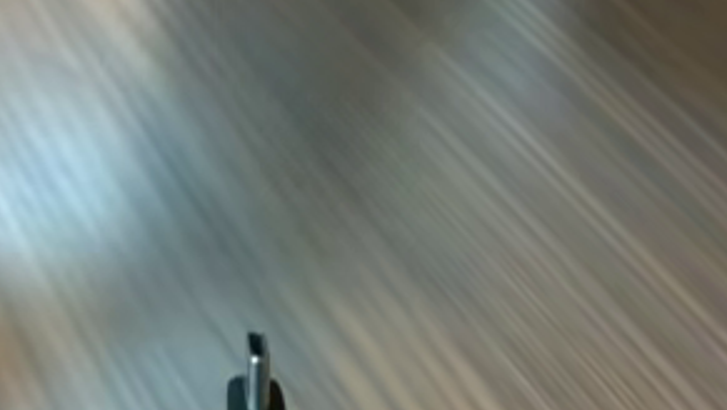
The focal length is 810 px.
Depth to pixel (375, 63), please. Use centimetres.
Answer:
20.7 cm
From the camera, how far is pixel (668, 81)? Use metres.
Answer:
0.182 m
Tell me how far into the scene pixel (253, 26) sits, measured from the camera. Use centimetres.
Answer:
22.1 cm
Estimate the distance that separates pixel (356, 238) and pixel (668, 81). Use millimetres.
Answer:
78 mm
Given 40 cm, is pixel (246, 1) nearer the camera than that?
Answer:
yes
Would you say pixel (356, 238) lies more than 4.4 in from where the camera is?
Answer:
yes
